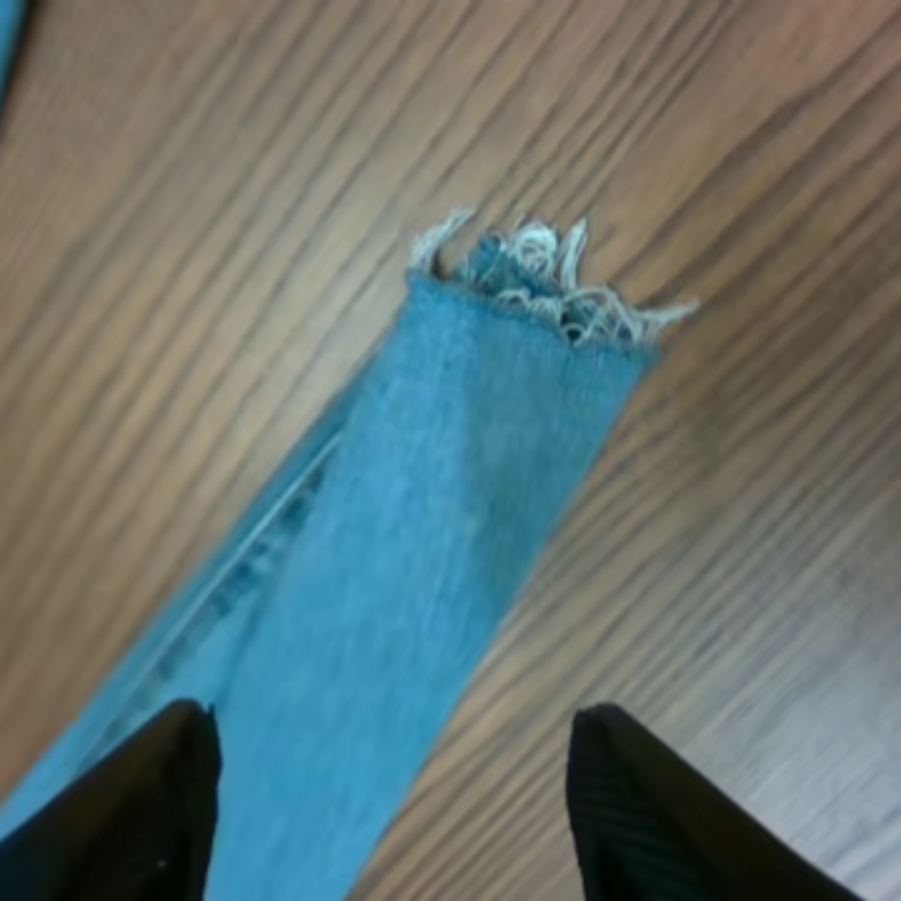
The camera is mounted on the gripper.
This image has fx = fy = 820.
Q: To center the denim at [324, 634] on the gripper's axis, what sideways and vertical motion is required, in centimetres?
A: 2.1 cm to the left, 8.3 cm down
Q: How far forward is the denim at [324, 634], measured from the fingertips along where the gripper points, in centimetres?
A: roughly 12.8 cm
